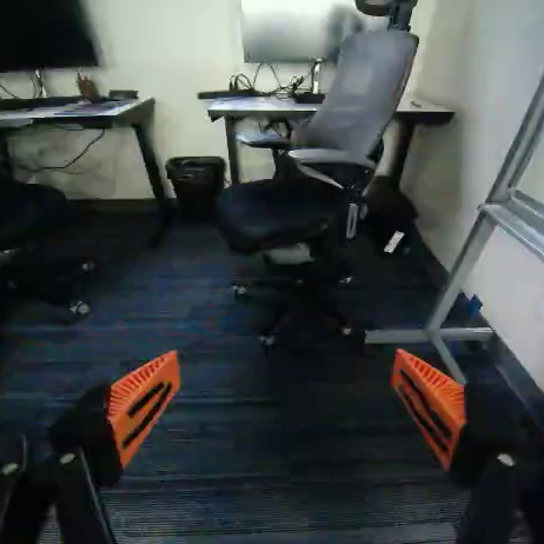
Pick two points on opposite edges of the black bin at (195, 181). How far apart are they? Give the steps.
Actual span ≈ 42.3 cm
Edge pixels: (195, 157), (195, 220)
Apparent span = 220 − 157 = 63 px
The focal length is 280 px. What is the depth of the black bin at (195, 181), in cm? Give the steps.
Depth = focal length × actual span ÷ apparent span = 280 × 42.3 ÷ 63 = 188.0 cm
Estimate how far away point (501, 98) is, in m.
1.115
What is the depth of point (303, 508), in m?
0.798
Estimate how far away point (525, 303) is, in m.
1.035
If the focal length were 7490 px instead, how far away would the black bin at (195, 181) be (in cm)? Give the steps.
Depth = focal length × actual span ÷ apparent span = 7490 × 42.3 ÷ 63 = 5029.0 cm
